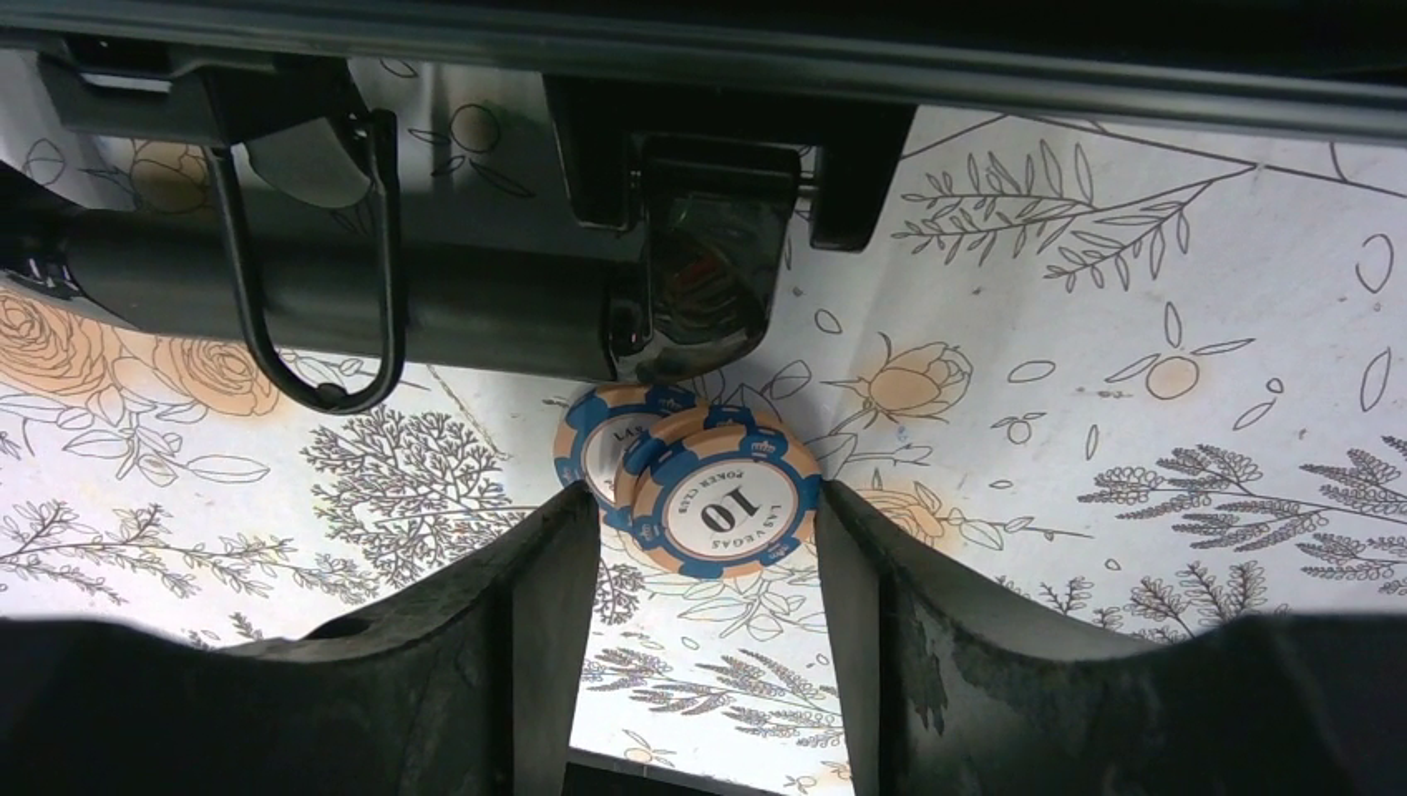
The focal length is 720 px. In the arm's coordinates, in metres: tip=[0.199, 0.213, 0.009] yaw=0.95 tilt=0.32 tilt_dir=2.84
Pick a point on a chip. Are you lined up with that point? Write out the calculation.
Chip: at (730, 488)
Going straight down, the gripper lands at: (706, 494)
Offset right in the image ≈ 0.006 m
Offset up in the image ≈ 0.010 m
Image right, in the arm's axes = (cos(yaw), sin(yaw)) = (cos(0.95), sin(0.95)) = (0.582, 0.813)
Image up, in the arm's axes = (-sin(yaw), cos(yaw)) = (-0.813, 0.582)
Move = offset right × image right + offset up × image up = 0.006 × (0.582, 0.813) + 0.010 × (-0.813, 0.582) = (-0.005, 0.011) m
Target = tip + move = (0.199, 0.213) + (-0.005, 0.011) = (0.194, 0.224) m
Distance to move = √((-0.005)² + 0.011²) = 0.012 m
Lined up (within 0.02 m)? 0.012 < 0.02, so yes
